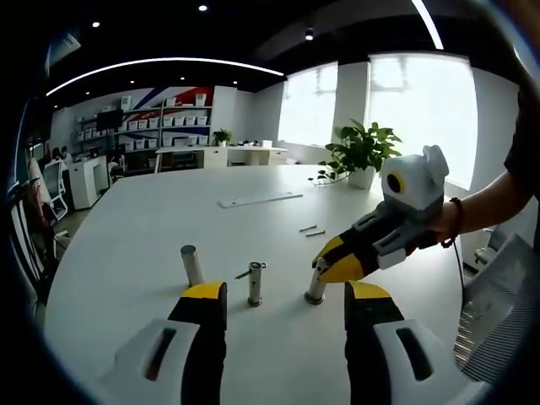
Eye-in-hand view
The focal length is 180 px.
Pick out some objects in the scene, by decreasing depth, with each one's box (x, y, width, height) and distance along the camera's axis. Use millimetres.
1. white storage box: [195, 94, 12, 12]; 4145 mm
2. white storage box: [175, 116, 10, 11]; 4013 mm
3. white storage box: [163, 116, 10, 11]; 3840 mm
4. green potted plant: [213, 129, 19, 18]; 3067 mm
5. white desk: [154, 146, 134, 27]; 2661 mm
6. green potted plant: [317, 119, 85, 70]; 762 mm

